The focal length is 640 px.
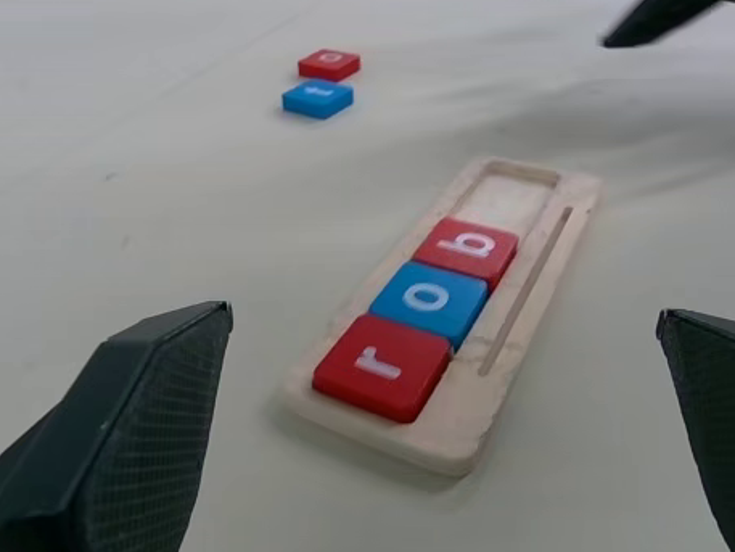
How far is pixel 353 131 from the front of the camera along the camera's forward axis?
32.8cm

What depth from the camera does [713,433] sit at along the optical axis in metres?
0.083

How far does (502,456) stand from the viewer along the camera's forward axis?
0.157 metres

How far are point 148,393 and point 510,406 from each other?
0.121 metres

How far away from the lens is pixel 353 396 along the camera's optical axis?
0.529ft

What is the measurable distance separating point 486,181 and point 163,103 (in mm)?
202

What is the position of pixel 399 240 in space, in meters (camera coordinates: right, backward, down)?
(0.012, -0.242, -0.013)

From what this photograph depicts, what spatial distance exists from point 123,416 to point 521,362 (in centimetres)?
13.8

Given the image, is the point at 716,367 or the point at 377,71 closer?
the point at 716,367

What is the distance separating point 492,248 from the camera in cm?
21.4

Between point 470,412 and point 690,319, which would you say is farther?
point 470,412

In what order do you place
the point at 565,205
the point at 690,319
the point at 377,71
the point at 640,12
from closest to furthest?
the point at 690,319 → the point at 565,205 → the point at 640,12 → the point at 377,71

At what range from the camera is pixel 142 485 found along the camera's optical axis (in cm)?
6.8

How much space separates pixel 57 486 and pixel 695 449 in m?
0.082

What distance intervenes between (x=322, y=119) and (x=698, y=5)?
193 millimetres

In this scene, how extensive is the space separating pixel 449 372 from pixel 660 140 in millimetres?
195

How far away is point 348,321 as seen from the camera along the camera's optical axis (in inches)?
7.53

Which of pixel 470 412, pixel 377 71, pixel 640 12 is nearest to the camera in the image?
pixel 470 412

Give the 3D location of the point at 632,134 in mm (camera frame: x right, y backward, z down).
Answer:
(129, -303, -69)

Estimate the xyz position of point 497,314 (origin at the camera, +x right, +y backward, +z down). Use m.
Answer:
(0.039, -0.190, 0.012)

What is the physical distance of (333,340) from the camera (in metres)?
0.184

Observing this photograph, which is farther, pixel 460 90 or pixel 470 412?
pixel 460 90

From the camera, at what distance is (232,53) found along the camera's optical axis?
0.435 m
